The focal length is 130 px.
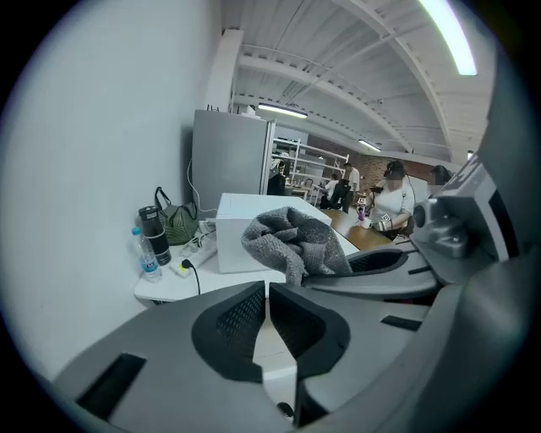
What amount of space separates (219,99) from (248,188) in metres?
1.19

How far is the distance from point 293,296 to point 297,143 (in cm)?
410.8

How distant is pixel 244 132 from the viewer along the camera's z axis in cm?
78.3

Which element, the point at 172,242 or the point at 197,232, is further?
the point at 197,232

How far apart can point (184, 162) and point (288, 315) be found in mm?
1064

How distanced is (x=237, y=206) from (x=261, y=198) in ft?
0.53

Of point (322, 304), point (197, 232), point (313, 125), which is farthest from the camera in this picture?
point (313, 125)

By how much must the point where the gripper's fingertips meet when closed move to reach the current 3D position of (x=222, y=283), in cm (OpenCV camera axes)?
(-18.6, 20.8, 31.5)

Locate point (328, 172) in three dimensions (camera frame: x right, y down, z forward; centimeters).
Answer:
(200.7, -144.6, 408.7)

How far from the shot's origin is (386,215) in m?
1.17

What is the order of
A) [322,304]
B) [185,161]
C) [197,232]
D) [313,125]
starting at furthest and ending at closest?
[313,125], [185,161], [197,232], [322,304]

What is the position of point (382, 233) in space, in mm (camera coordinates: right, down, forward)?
(1371, 247, 1258)

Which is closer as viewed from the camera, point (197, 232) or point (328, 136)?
point (197, 232)

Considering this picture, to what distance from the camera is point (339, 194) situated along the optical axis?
3252mm

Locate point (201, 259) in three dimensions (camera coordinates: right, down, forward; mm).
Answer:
(-286, 190, 478)

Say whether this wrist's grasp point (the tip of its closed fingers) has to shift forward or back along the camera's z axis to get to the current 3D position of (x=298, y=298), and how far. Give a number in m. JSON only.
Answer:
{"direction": "back", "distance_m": 0.039}

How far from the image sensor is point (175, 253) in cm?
49.3

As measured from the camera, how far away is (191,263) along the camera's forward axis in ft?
1.46

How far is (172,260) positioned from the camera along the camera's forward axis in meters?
0.46

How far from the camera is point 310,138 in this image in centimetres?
383.2

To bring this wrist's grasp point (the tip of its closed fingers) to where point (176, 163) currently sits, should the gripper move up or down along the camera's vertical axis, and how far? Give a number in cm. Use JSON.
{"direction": "up", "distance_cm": 37.6}

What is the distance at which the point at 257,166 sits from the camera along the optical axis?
907 millimetres

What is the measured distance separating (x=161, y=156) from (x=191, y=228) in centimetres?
41.7

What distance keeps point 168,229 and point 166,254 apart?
5.32 inches

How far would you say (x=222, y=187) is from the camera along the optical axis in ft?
2.81

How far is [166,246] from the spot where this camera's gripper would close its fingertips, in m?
0.54
